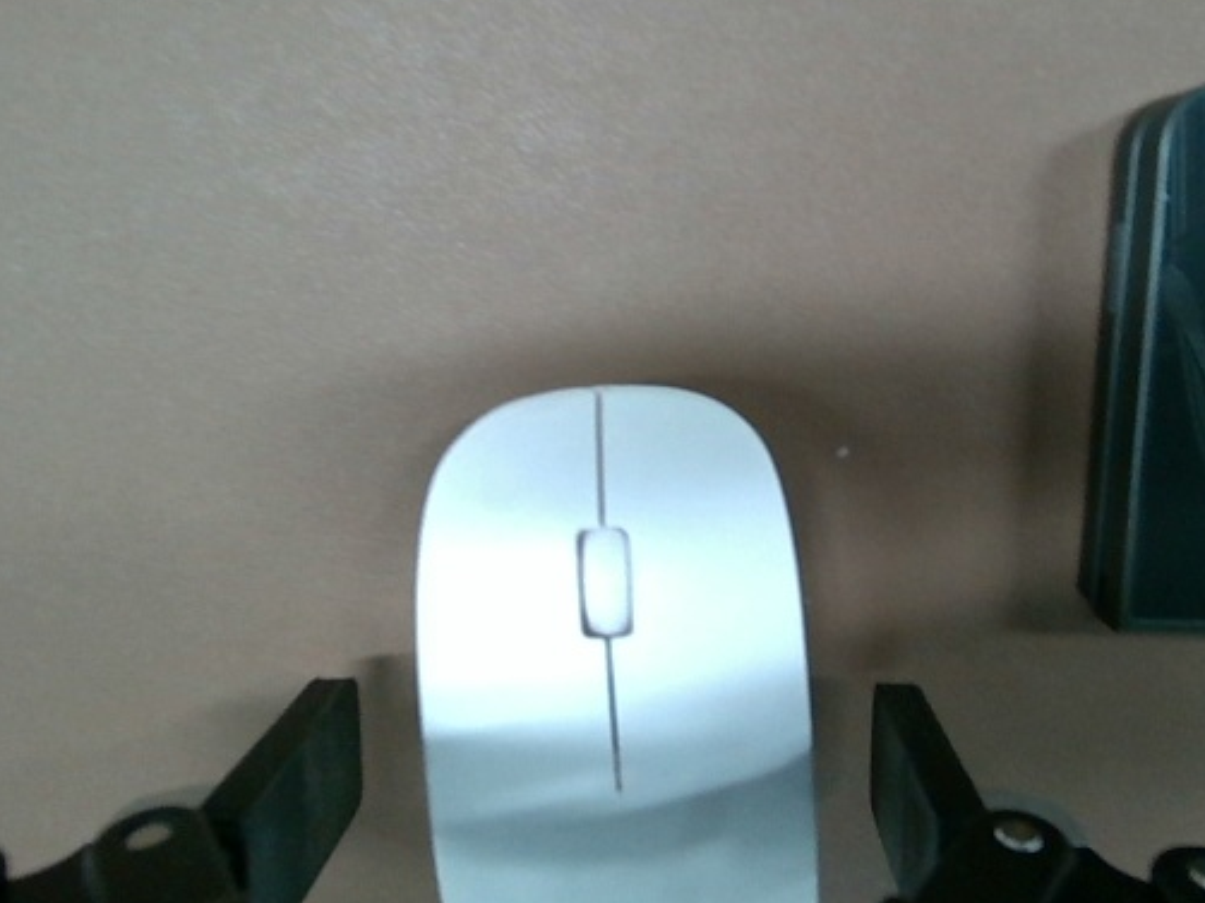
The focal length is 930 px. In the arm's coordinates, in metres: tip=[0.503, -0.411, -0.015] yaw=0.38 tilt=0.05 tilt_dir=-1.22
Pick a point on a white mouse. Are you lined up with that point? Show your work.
White mouse: pixel (615, 664)
Where the gripper would land: (616, 710)
Gap right in the image ≈ 0.002 m
Gap up in the image ≈ 0.022 m
Image right, in the arm's axes = (cos(yaw), sin(yaw)) = (cos(0.38), sin(0.38)) = (0.929, 0.371)
Image up, in the arm's axes = (-sin(yaw), cos(yaw)) = (-0.371, 0.929)
Move = gap right × image right + gap up × image up = 0.002 × (0.929, 0.371) + 0.022 × (-0.371, 0.929) = (-0.006, 0.021) m
Goal = tip + move = (0.503, -0.411) + (-0.006, 0.021) = (0.497, -0.390) m
Length of the move = √((-0.006)² + 0.021²) = 0.022 m
Lined up (within 0.02 m)? 0.022 ≥ 0.02, so no
